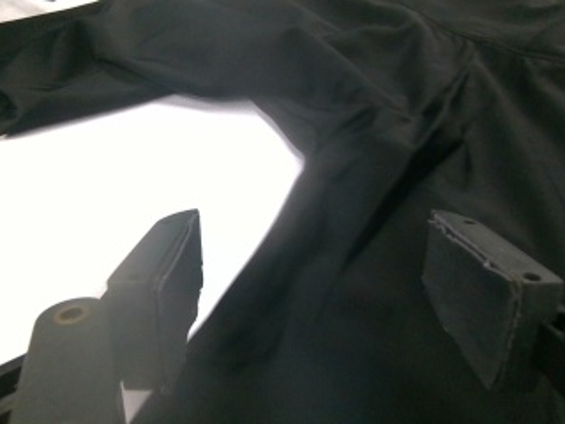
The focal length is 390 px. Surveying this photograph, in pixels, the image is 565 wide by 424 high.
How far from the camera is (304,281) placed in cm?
14.6

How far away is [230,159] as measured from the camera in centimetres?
19.2

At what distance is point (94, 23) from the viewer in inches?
9.70

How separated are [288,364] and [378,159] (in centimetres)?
8.8

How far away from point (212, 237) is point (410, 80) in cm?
14.5

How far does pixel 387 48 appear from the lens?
241 mm

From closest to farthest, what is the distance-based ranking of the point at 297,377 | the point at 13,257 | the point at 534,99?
the point at 297,377 → the point at 13,257 → the point at 534,99

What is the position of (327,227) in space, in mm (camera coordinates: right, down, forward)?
(18, 6, 153)

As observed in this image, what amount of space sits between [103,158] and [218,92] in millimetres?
73

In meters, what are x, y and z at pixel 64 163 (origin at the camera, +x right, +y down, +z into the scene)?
(-0.110, -0.025, 0.192)

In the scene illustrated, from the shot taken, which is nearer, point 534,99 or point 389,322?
point 389,322

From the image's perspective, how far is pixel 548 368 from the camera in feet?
0.21

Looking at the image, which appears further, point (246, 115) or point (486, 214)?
point (246, 115)

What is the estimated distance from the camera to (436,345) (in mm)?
134

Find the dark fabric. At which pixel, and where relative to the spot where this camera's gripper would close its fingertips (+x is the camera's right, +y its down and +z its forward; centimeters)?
[452,142], offset (7.6, -4.1, 7.6)

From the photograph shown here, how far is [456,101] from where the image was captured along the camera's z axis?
20.8 centimetres

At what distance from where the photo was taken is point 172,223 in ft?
0.31

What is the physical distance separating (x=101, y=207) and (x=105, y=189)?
1.1 cm
